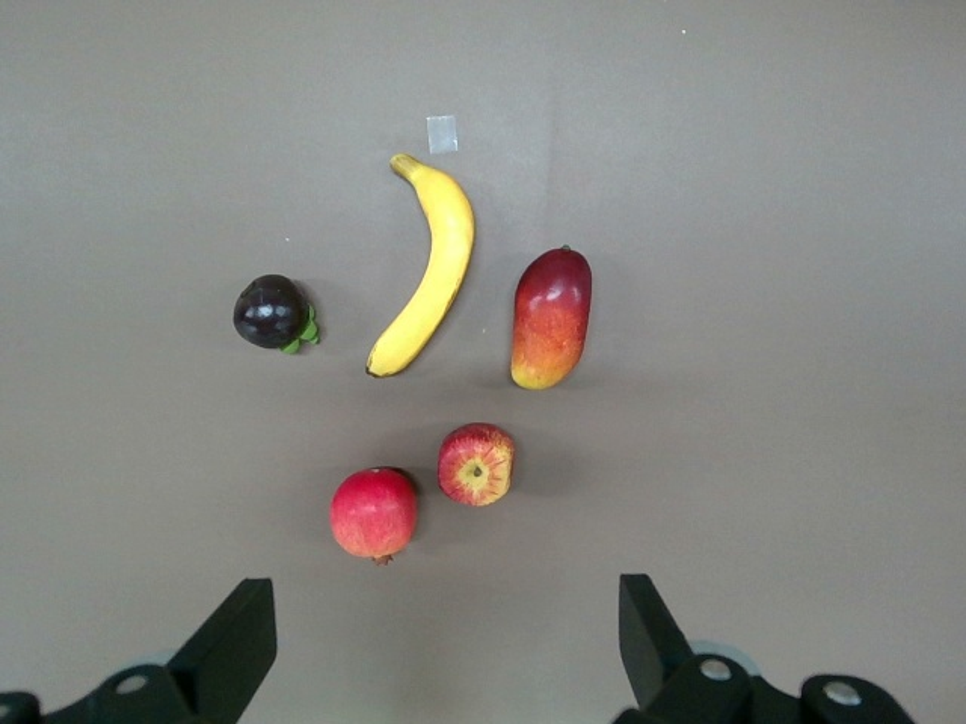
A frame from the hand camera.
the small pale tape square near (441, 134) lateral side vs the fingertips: Left.
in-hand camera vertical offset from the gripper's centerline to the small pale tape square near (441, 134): Up 9.1 in.
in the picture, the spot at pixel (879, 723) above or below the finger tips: Below.
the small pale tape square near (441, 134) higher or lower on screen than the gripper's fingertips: Higher.
